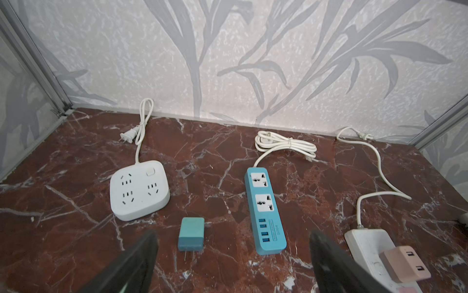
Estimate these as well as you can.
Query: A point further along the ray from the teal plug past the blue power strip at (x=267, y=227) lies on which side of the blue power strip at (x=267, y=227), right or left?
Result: right
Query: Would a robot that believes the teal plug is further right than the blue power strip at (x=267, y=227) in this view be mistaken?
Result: yes
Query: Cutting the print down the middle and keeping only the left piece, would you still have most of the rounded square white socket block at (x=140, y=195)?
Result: yes
